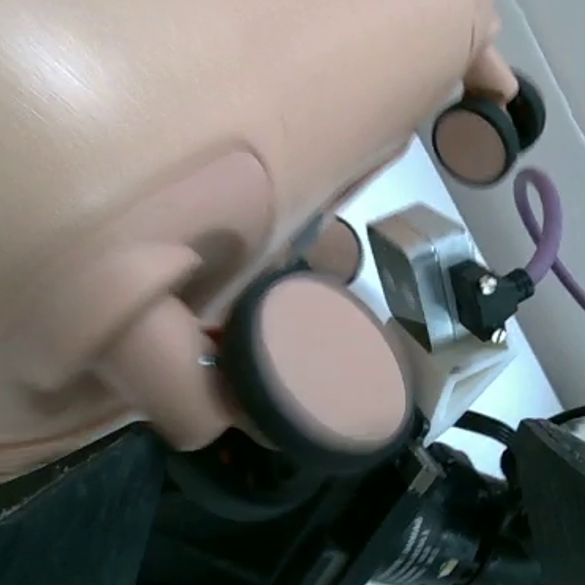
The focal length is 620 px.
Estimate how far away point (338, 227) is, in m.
0.478
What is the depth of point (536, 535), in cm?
13.1
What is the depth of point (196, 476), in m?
0.167
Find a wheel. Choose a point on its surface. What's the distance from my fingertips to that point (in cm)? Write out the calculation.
Where the fingertips would meet: at (338, 431), depth ~ 14.9 cm
Wheel: at (475, 137), depth ~ 34.4 cm
Ahead = object depth - fingertip depth = 34.4 - 14.9 = 19.5 cm
Right of the fingertips ~ 6.9 cm
Down from the fingertips ~ -14.2 cm
Straight-line distance = sqrt(ahead**2 + right**2 + down**2) = sqrt(19.5**2 + 6.9**2 + (-14.2)**2) = 25.1 cm
